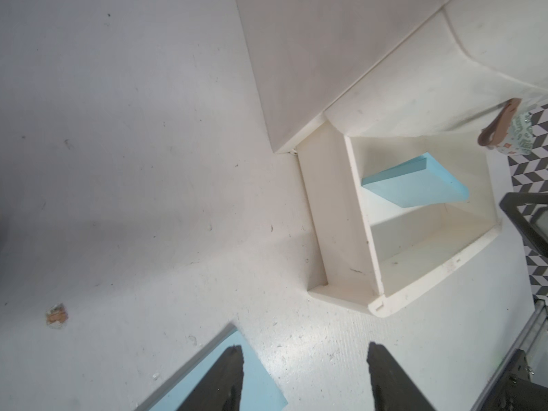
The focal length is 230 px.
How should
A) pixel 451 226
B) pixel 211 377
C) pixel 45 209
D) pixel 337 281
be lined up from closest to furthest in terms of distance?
1. pixel 211 377
2. pixel 45 209
3. pixel 337 281
4. pixel 451 226

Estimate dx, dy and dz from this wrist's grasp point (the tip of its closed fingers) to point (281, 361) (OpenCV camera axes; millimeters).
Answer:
(-3, 73, 106)

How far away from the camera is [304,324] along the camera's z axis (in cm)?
21.1

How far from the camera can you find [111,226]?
0.163 meters

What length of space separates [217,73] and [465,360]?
1.636 ft

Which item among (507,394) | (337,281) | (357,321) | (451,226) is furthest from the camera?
(507,394)

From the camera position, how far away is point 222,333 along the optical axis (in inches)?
7.12

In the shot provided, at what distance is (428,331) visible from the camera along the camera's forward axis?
290 mm

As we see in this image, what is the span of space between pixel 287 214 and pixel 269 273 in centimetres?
5.5

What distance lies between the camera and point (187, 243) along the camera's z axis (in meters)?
0.181

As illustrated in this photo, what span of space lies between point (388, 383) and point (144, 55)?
23.7 centimetres

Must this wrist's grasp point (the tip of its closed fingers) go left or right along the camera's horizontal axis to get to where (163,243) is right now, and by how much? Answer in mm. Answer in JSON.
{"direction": "left", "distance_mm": 89}

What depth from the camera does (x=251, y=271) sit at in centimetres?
19.8

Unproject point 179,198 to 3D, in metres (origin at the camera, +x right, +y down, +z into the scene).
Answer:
(-0.071, -0.004, 0.183)

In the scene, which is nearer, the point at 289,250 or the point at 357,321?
the point at 289,250

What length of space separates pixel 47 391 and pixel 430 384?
390 millimetres

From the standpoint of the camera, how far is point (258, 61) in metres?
0.213

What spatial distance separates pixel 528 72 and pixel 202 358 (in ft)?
0.874

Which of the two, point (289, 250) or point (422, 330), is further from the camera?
point (422, 330)

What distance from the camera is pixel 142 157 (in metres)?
0.178

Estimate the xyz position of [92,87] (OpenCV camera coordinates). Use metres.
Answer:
(-0.119, -0.072, 0.172)

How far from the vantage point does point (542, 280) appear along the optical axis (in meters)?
0.515

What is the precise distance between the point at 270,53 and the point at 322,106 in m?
0.078

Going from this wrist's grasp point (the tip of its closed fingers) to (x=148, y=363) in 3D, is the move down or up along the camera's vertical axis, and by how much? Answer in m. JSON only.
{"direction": "down", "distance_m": 0.045}

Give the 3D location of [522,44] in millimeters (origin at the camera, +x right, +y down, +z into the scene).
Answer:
(103, -63, 90)

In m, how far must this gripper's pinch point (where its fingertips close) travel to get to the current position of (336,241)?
0.113
